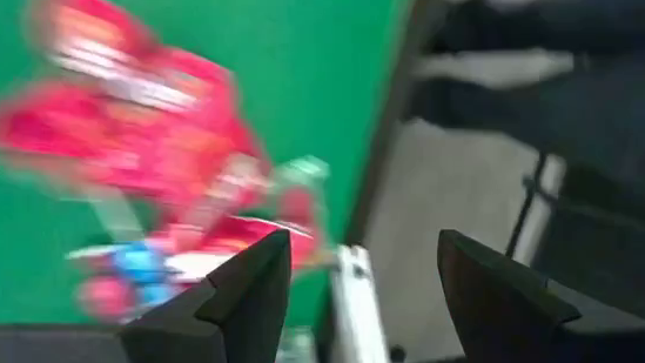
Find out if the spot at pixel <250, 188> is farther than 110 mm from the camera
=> Yes
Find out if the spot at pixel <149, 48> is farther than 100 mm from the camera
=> Yes
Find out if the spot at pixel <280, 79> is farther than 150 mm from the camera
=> Yes
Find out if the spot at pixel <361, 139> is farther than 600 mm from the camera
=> No
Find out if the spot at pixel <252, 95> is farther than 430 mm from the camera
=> No
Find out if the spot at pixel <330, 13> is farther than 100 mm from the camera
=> Yes
